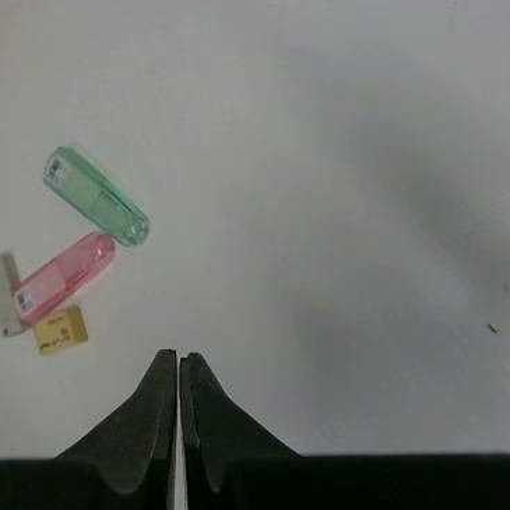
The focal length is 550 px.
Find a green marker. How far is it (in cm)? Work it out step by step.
Position in the image: (70, 173)
Endpoints: (82, 214), (111, 183)
Size in the image = √((111 - 82)² + (214 - 183)²) = 42 px
Physical size ≈ 2.5 cm
Depth = focal length × physical size / size in the image = 550 × 2.5 / 42 = 32.7 cm
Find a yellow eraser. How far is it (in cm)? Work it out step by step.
Position in the image: (60, 331)
Endpoints: (53, 314), (66, 347)
Size in the image = √((66 - 53)² + (347 - 314)²) = 35 px
Physical size ≈ 2.2 cm
Depth = focal length × physical size / size in the image = 550 × 2.2 / 35 = 34.6 cm
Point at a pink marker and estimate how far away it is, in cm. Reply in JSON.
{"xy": [80, 264], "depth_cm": 33.5}
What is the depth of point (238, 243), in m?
0.29
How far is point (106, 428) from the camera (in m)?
0.09
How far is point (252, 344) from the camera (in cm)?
28.7
